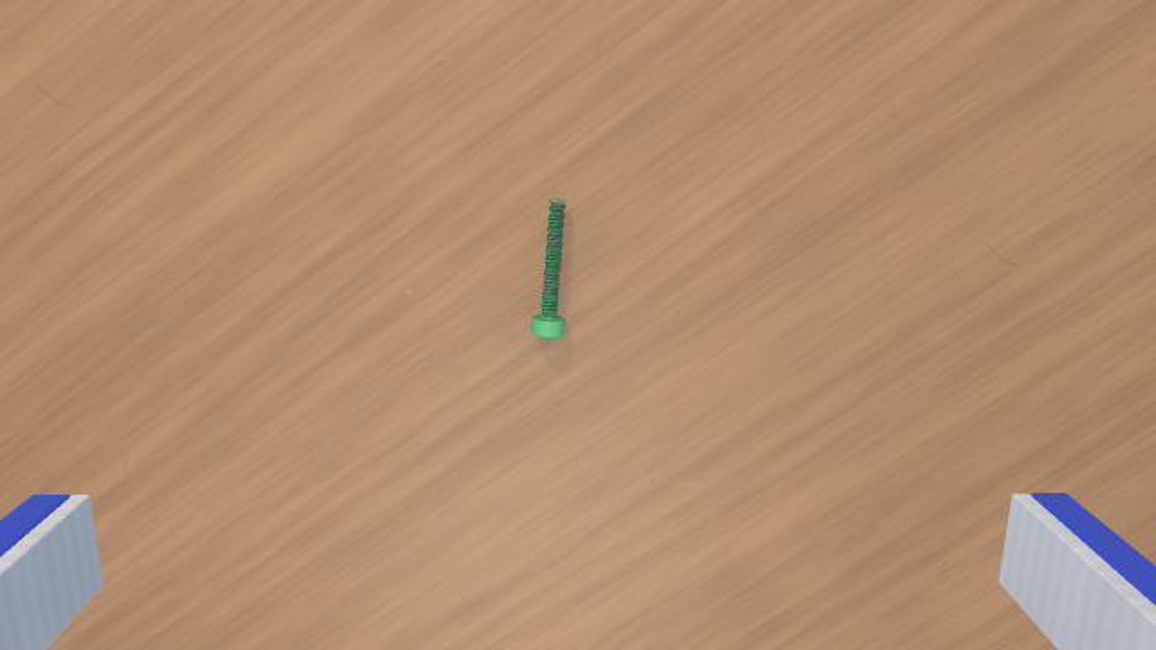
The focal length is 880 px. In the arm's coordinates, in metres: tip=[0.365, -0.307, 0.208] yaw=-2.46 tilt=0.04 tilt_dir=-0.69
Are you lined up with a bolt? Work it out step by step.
Bolt: pixel (551, 277)
Spot straight below the gripper: (562, 264)
Error right in the image: about -0.003 m
Error up in the image: about -0.004 m
Image right, in the arm's axes = (cos(yaw), sin(yaw)) = (cos(-2.46), sin(-2.46)) = (-0.777, -0.630)
Image up, in the arm's axes = (-sin(yaw), cos(yaw)) = (0.630, -0.777)
Move = error right * image right + error up * image up = -0.003 * (-0.777, -0.630) + (-0.004) * (0.630, -0.777) = (0.000, 0.005) m
Goal = tip + move = (0.365, -0.307) + (0.000, 0.005) = (0.365, -0.302) m
Distance to move = sqrt(0.000^2 + 0.005^2) = 0.005 m
Lined up (within 0.02 m)? 0.005 < 0.02, so yes
